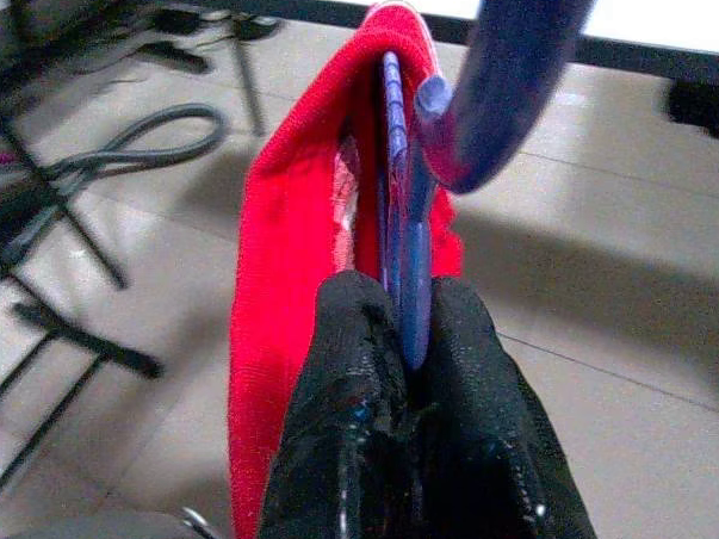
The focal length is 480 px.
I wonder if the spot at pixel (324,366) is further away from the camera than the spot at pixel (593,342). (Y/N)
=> N.
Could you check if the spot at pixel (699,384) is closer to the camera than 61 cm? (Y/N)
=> N.
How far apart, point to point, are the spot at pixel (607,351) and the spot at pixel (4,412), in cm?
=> 119.9 cm.
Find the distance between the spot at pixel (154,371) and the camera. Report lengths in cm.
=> 97.4 cm.
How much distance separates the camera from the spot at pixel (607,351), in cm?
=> 90.3 cm.
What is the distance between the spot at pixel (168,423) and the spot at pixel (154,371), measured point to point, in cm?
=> 11.7 cm.
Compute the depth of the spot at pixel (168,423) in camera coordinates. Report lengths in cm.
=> 91.5 cm.
